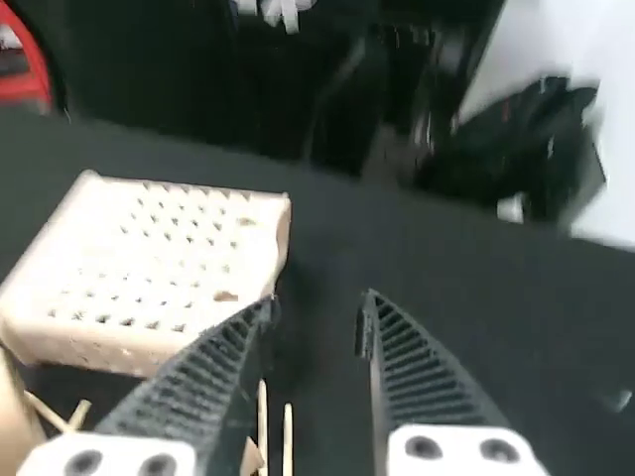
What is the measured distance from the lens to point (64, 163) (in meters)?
0.438

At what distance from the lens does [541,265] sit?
1.249 feet

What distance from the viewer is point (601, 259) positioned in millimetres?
386

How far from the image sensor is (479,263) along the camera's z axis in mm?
381

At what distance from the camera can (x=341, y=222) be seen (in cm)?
40.4

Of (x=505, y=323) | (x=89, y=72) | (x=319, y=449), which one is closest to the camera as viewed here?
(x=319, y=449)

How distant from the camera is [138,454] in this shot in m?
0.074

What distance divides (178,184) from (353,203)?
16.6 centimetres

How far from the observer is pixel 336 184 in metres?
0.434

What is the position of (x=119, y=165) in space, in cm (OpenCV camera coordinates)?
(-18.6, -6.4, 43.8)

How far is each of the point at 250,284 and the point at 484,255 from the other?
8.39 inches

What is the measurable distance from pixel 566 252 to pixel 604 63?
0.698 m

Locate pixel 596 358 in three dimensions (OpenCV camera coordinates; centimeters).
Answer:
(20.9, 9.3, 33.1)

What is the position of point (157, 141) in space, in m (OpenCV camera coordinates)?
(-0.159, -0.092, 0.463)

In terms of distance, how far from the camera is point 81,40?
0.561 m

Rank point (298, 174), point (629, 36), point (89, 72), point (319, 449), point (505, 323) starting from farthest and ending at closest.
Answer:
point (629, 36) → point (89, 72) → point (298, 174) → point (505, 323) → point (319, 449)

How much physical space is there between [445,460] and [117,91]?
25.75 inches

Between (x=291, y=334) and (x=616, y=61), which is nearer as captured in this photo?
(x=291, y=334)

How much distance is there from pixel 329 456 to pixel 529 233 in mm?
258

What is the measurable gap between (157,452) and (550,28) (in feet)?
3.711

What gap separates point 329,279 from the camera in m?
0.366

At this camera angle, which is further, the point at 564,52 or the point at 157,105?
the point at 564,52

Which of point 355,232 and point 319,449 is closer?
point 319,449
